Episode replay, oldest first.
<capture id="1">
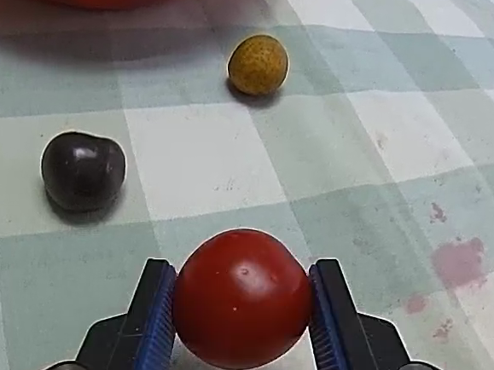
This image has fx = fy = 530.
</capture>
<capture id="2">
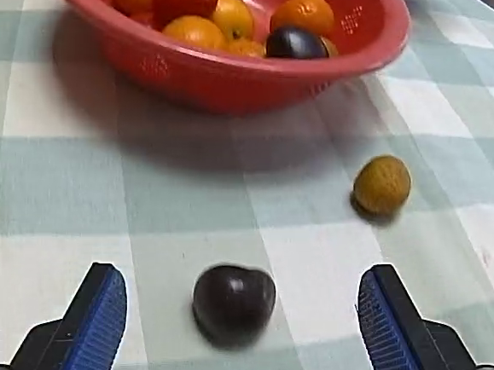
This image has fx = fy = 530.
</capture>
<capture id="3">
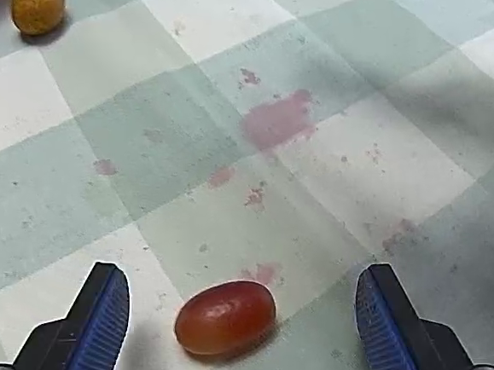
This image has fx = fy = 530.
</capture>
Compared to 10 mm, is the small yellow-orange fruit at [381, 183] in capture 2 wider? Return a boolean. True
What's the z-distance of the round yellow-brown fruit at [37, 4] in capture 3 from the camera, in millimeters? Roughly 212 mm.
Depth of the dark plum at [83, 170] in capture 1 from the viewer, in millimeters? Depth: 164 mm.
